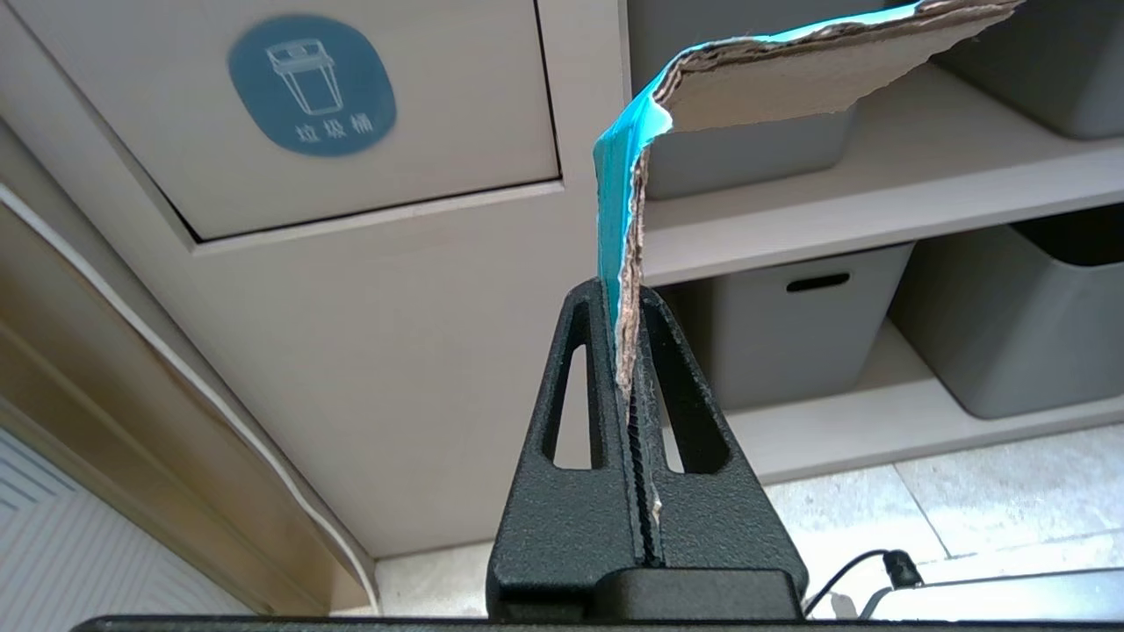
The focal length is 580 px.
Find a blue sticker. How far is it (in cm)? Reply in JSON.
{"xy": [306, 68], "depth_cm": 36.7}
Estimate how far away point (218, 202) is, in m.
0.427
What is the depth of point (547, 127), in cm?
41.7
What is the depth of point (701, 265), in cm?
53.0
